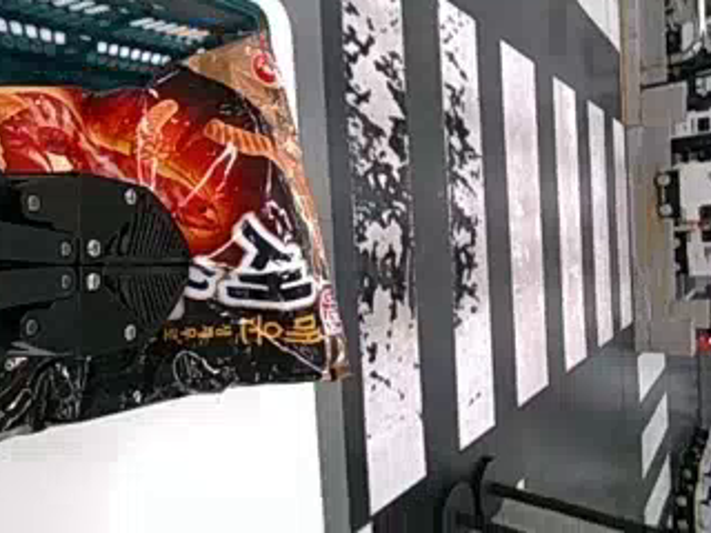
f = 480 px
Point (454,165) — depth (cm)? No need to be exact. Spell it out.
Two hundred forty-five centimetres
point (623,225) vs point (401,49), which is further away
Point (623,225)
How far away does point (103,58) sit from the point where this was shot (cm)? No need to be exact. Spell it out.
Thirty-eight centimetres
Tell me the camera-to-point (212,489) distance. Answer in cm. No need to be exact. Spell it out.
Forty-nine centimetres
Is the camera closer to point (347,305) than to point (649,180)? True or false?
True
